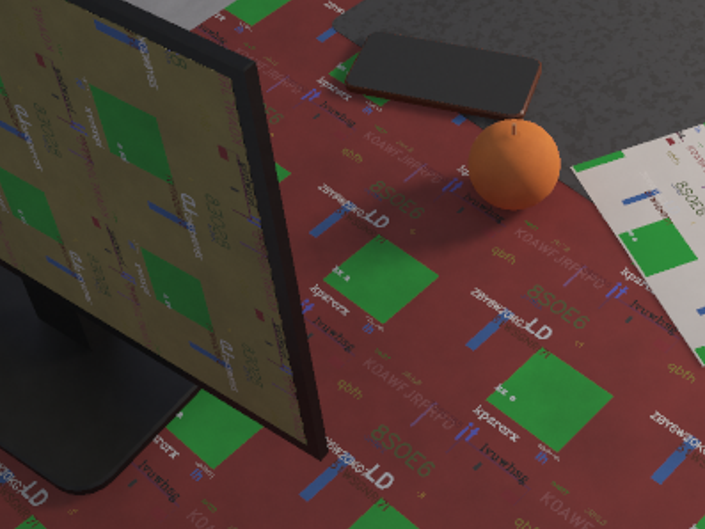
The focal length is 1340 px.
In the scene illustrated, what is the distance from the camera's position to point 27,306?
0.996 m

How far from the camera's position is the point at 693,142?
105.7 cm

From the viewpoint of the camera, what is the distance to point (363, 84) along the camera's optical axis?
1.123 m

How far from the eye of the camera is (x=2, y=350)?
972 mm

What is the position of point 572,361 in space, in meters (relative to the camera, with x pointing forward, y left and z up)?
(0.933, -0.153, -0.067)

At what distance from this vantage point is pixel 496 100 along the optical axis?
109.6cm

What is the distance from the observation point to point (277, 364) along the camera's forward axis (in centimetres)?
75.2

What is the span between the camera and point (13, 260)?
0.908m

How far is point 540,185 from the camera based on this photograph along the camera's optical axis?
3.250 ft

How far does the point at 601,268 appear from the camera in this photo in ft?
3.227

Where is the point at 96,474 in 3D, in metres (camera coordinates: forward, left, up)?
(0.897, 0.168, -0.138)
